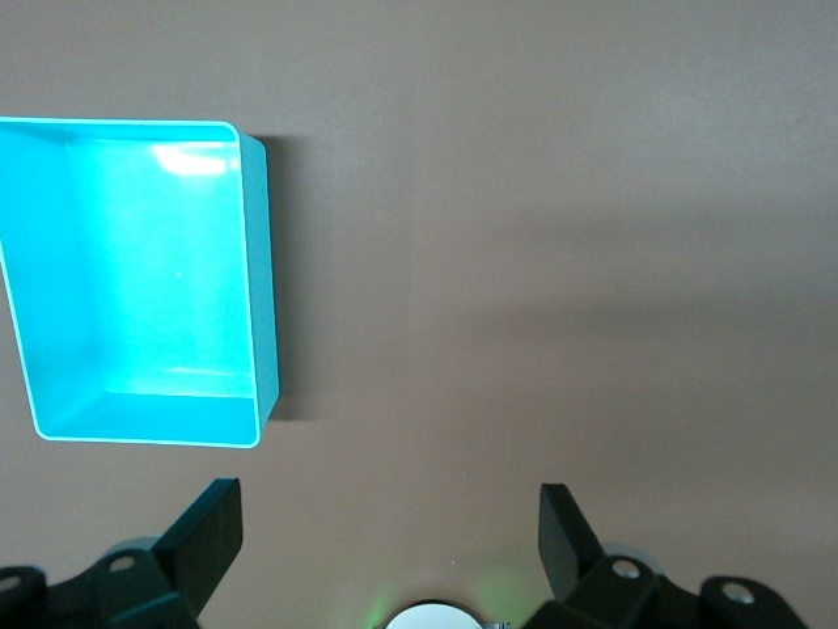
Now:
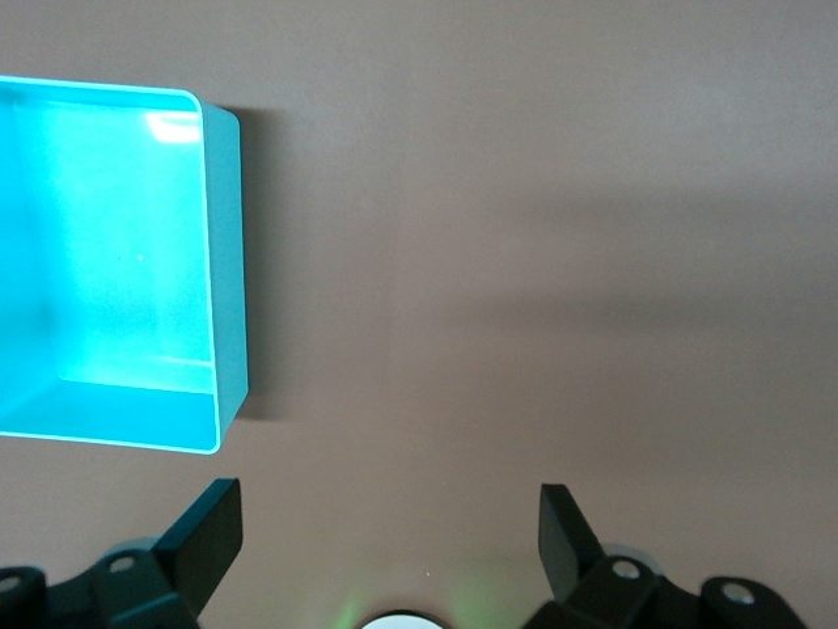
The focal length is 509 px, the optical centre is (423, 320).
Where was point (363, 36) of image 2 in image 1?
[373, 68]
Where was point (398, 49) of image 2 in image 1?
[404, 77]
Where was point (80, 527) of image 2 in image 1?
[124, 533]
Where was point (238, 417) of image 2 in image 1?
[272, 416]
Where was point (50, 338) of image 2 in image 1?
[96, 354]
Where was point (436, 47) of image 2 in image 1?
[438, 74]
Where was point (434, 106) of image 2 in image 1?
[438, 126]
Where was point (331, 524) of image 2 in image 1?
[361, 518]
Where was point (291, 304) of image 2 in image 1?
[316, 311]
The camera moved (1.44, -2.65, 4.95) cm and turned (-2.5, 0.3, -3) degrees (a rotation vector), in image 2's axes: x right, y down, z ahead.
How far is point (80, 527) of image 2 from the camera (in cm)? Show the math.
Same point in image 1: (124, 533)
Lens distortion: small
Corrected for the turn = (124, 533) rotated by (2.5, -0.3, 3) degrees = (115, 492)
Shift in x = 115 − 80 = 35 px
Pixels from centre = 115 − 423 = -308 px
Depth = (focal length × move right − pixels from centre × move ahead) ÷ shift = (509 × 1.44 − (-308) × 4.95) ÷ 35 = (732.96 − (-1524.6)) ÷ 35 = 2257.56 ÷ 35 = 64.5 cm
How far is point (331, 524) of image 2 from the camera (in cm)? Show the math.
Same point in image 1: (361, 518)
Lens distortion: small
Corrected for the turn = (361, 518) rotated by (2.5, -0.3, 3) degrees = (350, 489)
Shift in y = 489 − 524 = -35 px
Pixels from centre = 489 − 320 = 169 px
Depth = (focal length × move down − pixels from centre × move ahead) ÷ shift = (509 × (-2.65) − 169 × 4.95) ÷ (-35) = (-1348.85 − 836.55) ÷ (-35) = -2185.4 ÷ (-35) = 62.4 cm
